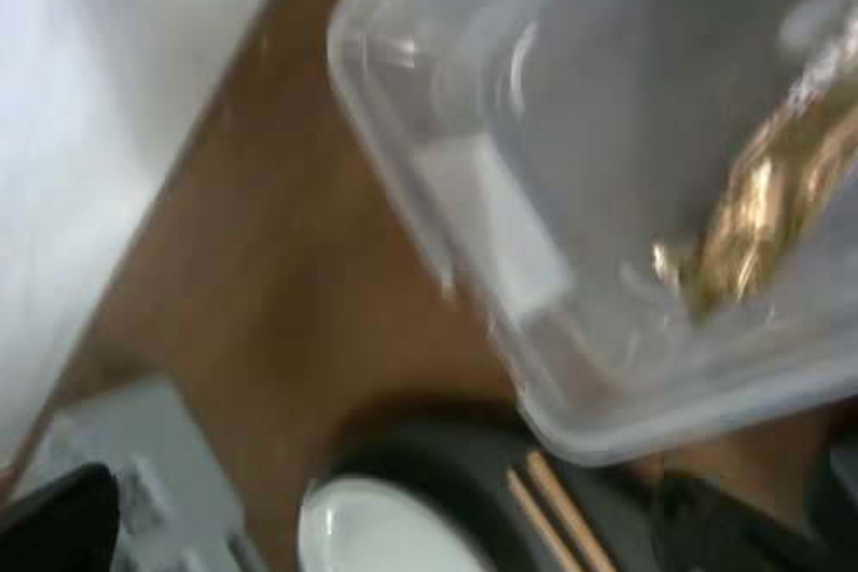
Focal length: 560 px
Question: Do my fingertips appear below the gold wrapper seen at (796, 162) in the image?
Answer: yes

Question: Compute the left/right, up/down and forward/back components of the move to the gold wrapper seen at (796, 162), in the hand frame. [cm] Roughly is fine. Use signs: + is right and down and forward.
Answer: [+14, -3, +11]

